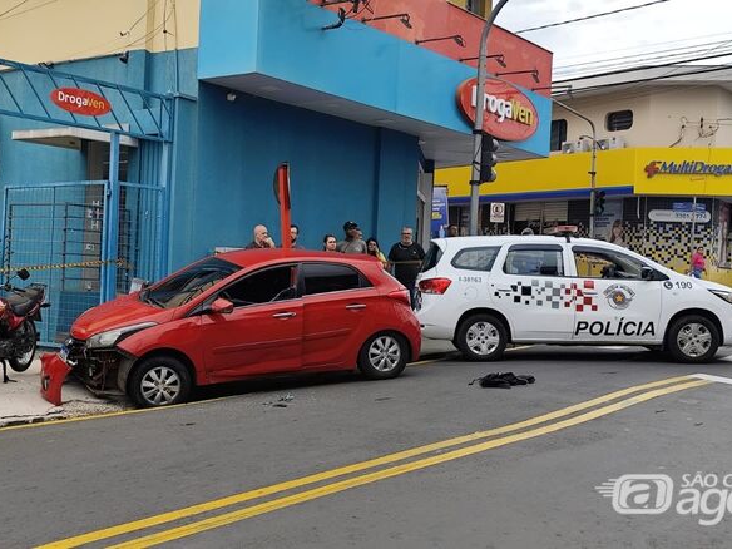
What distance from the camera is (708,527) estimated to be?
4788mm

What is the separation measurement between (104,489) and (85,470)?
1.78ft

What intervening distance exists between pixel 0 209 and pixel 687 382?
1176cm

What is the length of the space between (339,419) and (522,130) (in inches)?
477

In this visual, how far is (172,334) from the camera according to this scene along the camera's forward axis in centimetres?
800

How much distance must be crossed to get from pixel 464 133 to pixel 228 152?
5673 millimetres

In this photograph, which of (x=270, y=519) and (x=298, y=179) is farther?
(x=298, y=179)

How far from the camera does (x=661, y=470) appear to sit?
19.3 feet

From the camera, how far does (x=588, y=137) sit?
32103mm

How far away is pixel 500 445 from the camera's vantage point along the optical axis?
650 centimetres

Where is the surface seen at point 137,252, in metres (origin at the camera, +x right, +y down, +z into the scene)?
(-3.63, -0.35, 12.34)

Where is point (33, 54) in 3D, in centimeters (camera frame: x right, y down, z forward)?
(-601, -398, 1398)

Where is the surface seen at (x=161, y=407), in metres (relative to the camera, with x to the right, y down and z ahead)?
(-2.11, 1.38, 8.03)

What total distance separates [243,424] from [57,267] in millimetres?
5822

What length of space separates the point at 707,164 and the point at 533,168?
6400 millimetres

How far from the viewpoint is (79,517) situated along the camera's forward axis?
4686 mm

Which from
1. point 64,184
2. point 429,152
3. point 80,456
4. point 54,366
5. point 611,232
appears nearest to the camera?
point 80,456

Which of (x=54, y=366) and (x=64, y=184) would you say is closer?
(x=54, y=366)

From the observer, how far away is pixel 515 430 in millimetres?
7022

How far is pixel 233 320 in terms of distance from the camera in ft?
27.6

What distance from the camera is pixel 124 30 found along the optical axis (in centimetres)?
1291

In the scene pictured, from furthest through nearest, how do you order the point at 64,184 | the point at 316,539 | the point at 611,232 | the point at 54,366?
the point at 611,232
the point at 64,184
the point at 54,366
the point at 316,539

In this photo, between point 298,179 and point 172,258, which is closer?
point 172,258
